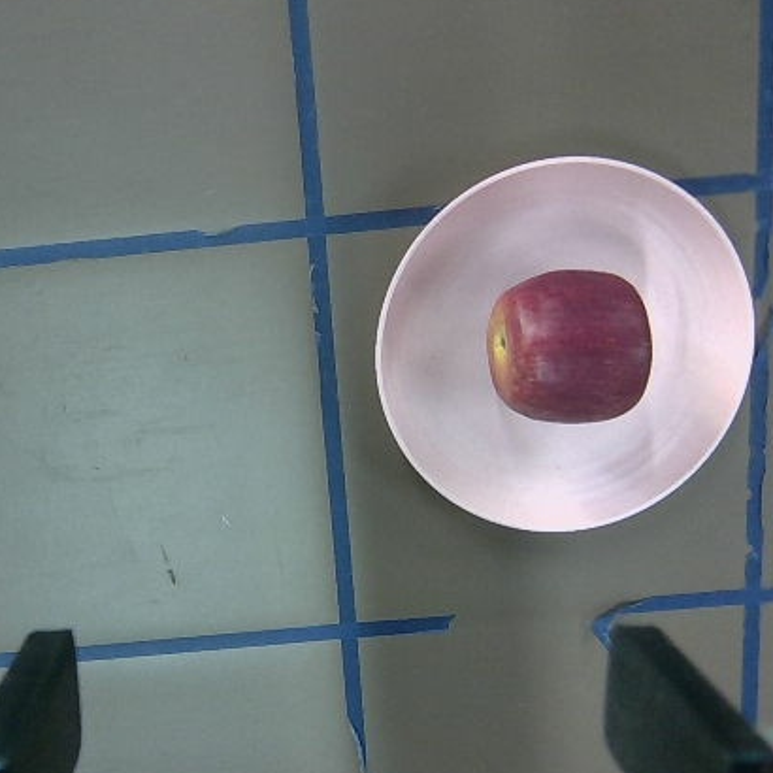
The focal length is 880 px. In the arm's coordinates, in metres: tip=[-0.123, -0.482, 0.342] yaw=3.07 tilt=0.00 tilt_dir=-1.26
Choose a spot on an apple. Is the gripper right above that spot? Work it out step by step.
Apple: at (572, 345)
Going straight down, the gripper lands at: (313, 383)
Offset right in the picture ≈ 0.118 m
Offset up in the picture ≈ 0.027 m
Picture right, in the arm's axes = (cos(yaw), sin(yaw)) = (cos(3.07), sin(3.07)) = (-0.997, 0.072)
Picture up, in the arm's axes = (-sin(yaw), cos(yaw)) = (-0.072, -0.997)
Move = offset right × picture right + offset up × picture up = 0.118 × (-0.997, 0.072) + 0.027 × (-0.072, -0.997) = (-0.120, -0.018) m
Target = tip + move = (-0.123, -0.482) + (-0.120, -0.018) = (-0.243, -0.500) m
Length of the move = √((-0.120)² + (-0.018)²) = 0.121 m
Lined up (within 0.02 m)? 0.121 ≥ 0.02, so no
